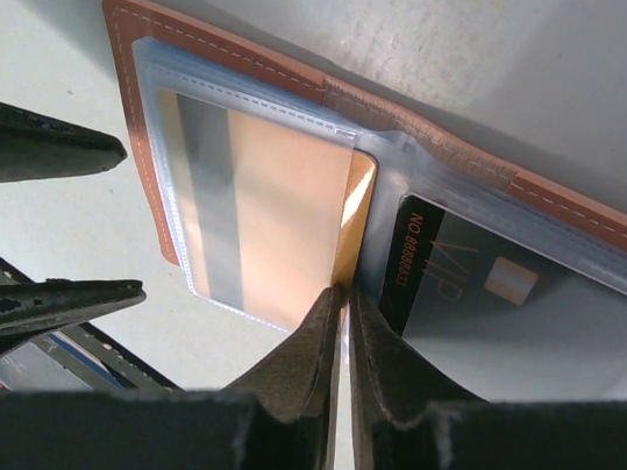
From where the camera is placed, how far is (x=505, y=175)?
94 mm

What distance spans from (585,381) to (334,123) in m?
0.081

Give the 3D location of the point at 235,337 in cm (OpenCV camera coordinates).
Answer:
(-3.4, 4.6, 22.6)

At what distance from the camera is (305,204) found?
0.127m

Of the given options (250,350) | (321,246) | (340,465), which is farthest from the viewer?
(340,465)

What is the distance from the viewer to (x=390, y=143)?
0.104 m

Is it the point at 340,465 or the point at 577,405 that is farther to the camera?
the point at 340,465

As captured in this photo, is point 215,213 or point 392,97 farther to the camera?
point 215,213

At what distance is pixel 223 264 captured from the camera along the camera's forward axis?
0.164m

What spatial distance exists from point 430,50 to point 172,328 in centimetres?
20.7

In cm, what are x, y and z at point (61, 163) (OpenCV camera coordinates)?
(-6.5, -1.8, 13.3)

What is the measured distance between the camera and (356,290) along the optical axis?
13.8cm

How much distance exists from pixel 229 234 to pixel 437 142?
0.240ft

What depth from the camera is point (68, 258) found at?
0.876 ft

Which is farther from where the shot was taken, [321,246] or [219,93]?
[321,246]

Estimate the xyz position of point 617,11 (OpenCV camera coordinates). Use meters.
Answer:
(0.046, -0.034, 0.072)

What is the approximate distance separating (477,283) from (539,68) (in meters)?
0.046

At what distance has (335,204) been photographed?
0.121 meters

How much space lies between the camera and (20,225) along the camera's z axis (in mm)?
269

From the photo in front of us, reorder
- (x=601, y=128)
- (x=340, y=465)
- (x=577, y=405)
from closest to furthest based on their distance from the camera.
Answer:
(x=577, y=405)
(x=601, y=128)
(x=340, y=465)

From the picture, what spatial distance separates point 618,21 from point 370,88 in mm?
46

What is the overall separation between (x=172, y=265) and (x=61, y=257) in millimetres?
95

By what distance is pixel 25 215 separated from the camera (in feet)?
0.843
